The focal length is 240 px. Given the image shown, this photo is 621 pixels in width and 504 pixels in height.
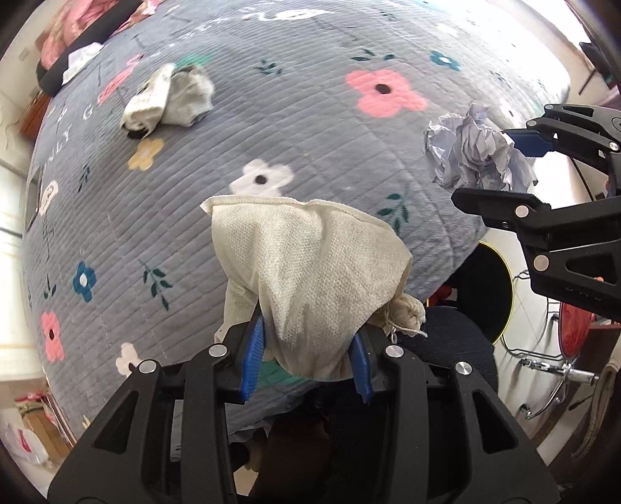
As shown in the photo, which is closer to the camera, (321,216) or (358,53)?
(321,216)

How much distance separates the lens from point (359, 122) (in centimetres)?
21.4

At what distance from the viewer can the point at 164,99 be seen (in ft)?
0.659

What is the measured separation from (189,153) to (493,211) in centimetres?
26.3

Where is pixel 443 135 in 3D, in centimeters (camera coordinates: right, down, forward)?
(7.9, -6.3, 10.8)

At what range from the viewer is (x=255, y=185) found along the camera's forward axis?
207mm

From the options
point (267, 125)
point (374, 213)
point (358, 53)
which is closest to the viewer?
point (374, 213)

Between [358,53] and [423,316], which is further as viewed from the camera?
[358,53]

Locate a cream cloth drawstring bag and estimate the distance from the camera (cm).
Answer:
(311, 271), 10.5 cm

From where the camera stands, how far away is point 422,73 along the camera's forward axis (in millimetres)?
228

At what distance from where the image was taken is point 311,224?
0.393 ft

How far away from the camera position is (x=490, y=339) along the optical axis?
0.381 meters

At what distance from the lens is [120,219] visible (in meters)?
0.213

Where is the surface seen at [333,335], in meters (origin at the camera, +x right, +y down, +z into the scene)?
(0.012, 0.036, 0.094)

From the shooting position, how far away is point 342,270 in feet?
0.333

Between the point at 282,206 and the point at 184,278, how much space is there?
0.127m

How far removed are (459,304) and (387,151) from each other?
1.970 feet
